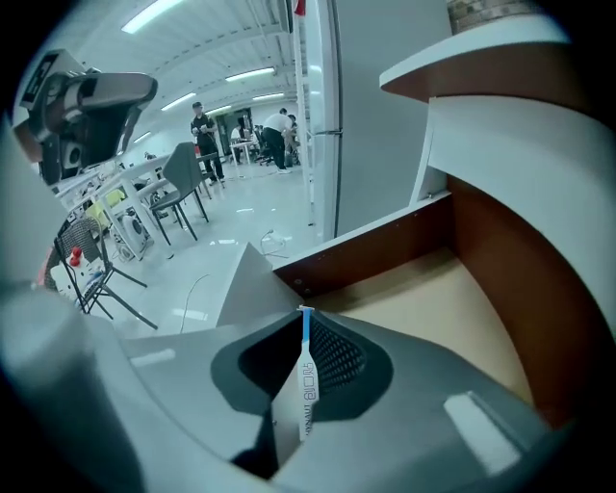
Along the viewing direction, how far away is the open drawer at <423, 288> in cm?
16.8 cm

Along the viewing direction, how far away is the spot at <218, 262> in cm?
92.8 cm

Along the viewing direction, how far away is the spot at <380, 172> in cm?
49.4 cm

